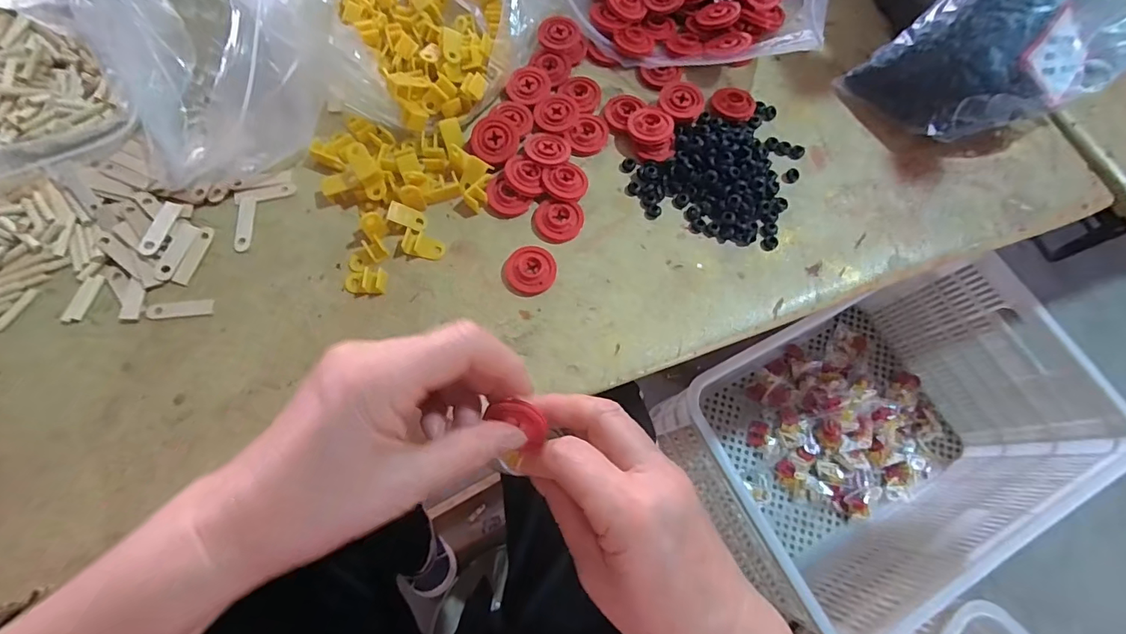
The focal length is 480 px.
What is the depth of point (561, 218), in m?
0.325
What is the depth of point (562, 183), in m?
0.332
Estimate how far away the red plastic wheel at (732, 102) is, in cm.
36.3
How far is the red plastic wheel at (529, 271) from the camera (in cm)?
31.5
